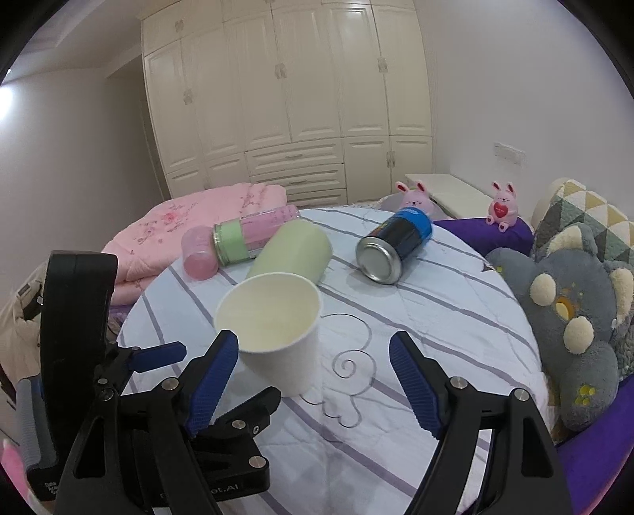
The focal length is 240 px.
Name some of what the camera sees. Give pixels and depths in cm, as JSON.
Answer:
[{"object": "blue can", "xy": [392, 246], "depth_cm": 25.7}]

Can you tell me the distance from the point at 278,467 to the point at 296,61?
6.819 ft

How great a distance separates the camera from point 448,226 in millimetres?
660

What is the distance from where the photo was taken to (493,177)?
1042 millimetres

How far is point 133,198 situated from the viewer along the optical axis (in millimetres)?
2302

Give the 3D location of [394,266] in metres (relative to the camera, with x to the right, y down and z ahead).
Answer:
(0.091, -0.006, 0.262)

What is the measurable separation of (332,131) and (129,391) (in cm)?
194.2

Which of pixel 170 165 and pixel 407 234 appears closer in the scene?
pixel 407 234

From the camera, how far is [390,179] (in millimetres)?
1883

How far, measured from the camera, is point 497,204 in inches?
24.21

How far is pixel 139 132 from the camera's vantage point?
7.276 ft

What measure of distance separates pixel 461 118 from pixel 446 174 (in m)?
0.47

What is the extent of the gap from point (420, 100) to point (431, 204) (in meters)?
1.56

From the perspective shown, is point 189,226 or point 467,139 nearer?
point 189,226

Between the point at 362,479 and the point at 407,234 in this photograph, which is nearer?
the point at 362,479

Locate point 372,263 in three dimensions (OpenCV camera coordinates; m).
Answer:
(0.070, -0.010, 0.280)

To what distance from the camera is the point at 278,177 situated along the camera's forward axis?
1859 millimetres

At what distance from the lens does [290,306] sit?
0.593 ft
